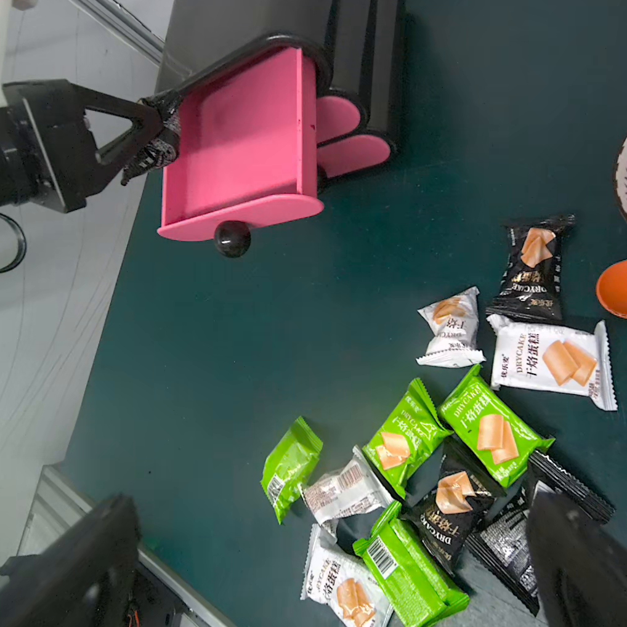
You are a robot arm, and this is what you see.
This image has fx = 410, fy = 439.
<question>A horizontal scan of the image sees the black knob at 231,236 before the black cookie packet at 531,283. At which edge, right or left, does the scan finish?
A) left
B) right</question>
<answer>B</answer>
<question>Tracing a straight line with your finger from the black knob at 231,236 toward the black cookie packet at 531,283, do you move right or left?
A) left
B) right</question>
<answer>B</answer>
